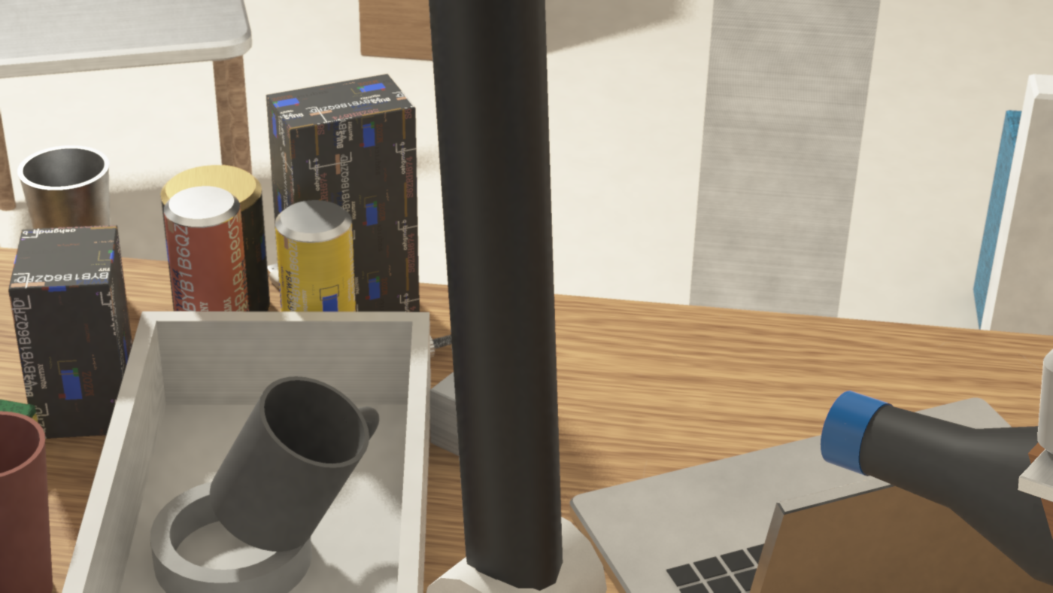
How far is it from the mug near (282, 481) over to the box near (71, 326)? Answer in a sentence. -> It comes to 23 centimetres.
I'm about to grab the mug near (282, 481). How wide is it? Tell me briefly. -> Close to 7 centimetres.
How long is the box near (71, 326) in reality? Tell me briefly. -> Probably 15 centimetres.
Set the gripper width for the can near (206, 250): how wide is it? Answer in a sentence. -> It's about 5 centimetres across.
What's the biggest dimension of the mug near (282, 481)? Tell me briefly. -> 11 centimetres, roughly.
